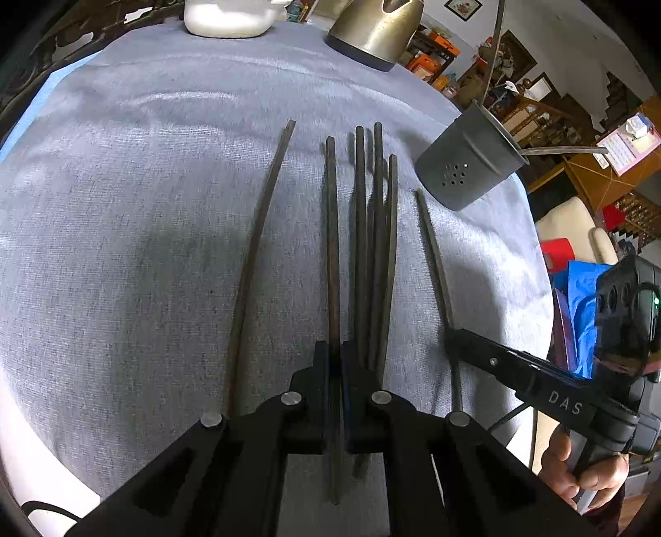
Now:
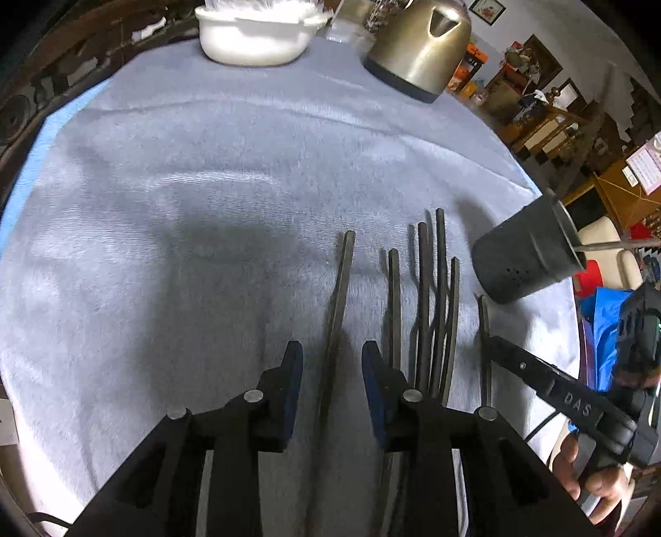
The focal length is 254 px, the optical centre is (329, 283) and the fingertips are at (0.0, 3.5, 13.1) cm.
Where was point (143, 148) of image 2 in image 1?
[132, 84]
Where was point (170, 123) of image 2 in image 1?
[154, 70]
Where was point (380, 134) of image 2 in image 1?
[330, 81]
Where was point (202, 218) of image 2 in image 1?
[175, 116]
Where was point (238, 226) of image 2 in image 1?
[203, 121]
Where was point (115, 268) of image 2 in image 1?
[100, 149]
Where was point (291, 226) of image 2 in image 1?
[245, 122]
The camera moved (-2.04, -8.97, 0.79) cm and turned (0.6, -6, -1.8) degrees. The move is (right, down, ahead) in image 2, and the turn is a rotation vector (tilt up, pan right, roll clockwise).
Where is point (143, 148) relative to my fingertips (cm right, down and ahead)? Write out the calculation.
In image 1: (132, 84)
Lens distortion: too large to triangulate
Depth ≈ 14.2 cm
Right of the camera ≈ -15.0 cm
Down from the camera ≈ -11.0 cm
Offset = (right, down, depth) - fingertips = (-15.0, -11.0, 14.2) - (0.0, 3.5, 13.1) = (-15.0, -14.5, 1.1) cm
Between the fingers? no
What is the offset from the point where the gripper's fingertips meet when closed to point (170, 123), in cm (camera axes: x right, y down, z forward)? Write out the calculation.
In image 1: (154, 70)
Lens distortion: too large to triangulate
Depth ≈ 15.8 cm
Right of the camera ≈ -14.2 cm
Down from the camera ≈ -14.2 cm
Offset = (right, down, depth) - fingertips = (-14.2, -14.2, 15.8) - (0.0, 3.5, 13.1) = (-14.2, -17.7, 2.7) cm
Between the fingers? no
